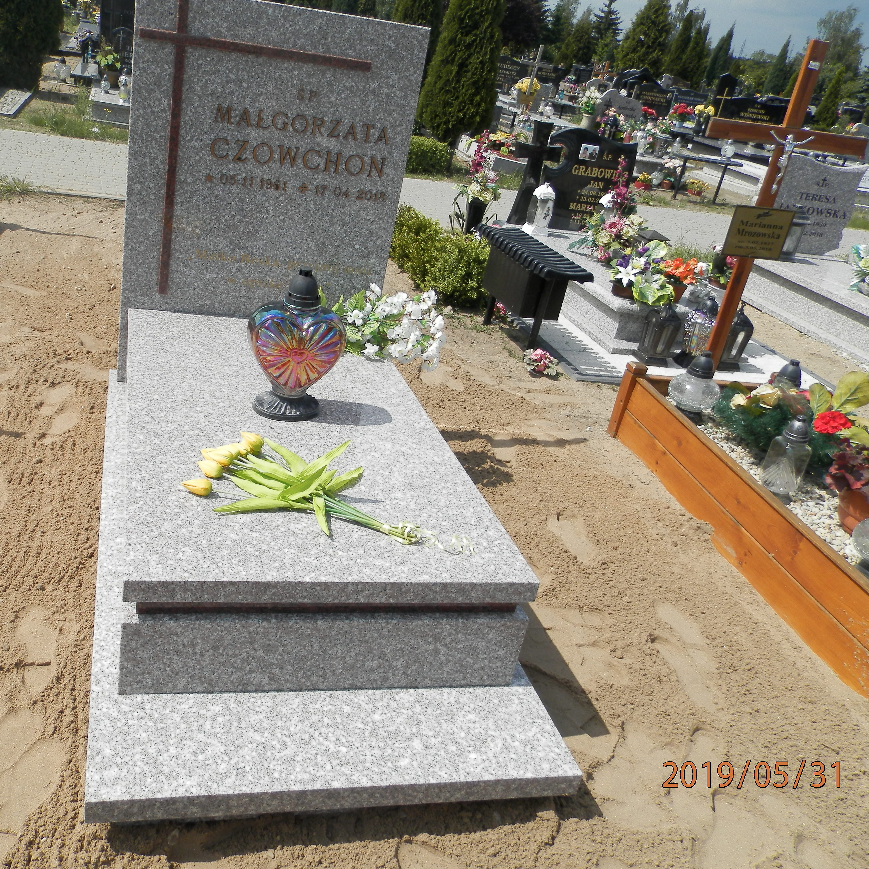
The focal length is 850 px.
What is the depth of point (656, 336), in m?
4.442
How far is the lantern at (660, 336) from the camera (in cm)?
451.7
